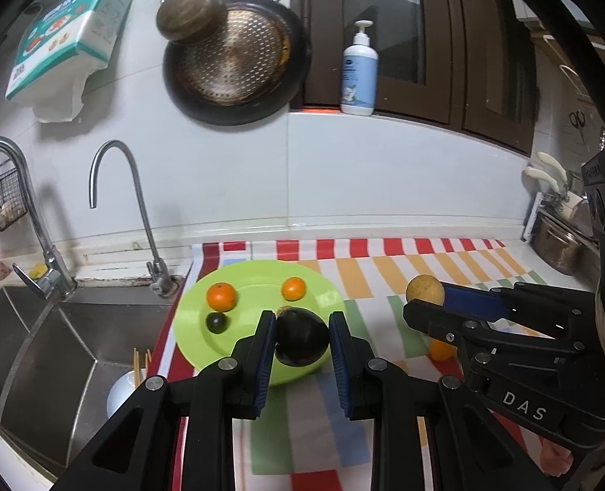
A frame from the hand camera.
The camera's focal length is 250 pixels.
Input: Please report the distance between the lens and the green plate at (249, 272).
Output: It's roughly 37.8 centimeters from the lens.
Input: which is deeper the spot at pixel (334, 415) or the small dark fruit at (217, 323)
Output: The small dark fruit at (217, 323), by depth.
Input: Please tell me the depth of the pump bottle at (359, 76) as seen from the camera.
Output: The pump bottle at (359, 76) sits about 33.7 centimeters away.
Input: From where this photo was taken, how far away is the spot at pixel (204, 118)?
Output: The depth is 32.5 centimeters.
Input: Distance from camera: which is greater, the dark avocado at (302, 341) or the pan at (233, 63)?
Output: That's the pan.
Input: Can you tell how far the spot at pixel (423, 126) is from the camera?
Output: Its depth is about 38.9 centimeters.
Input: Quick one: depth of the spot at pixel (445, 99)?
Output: It's 41.8 centimeters away.
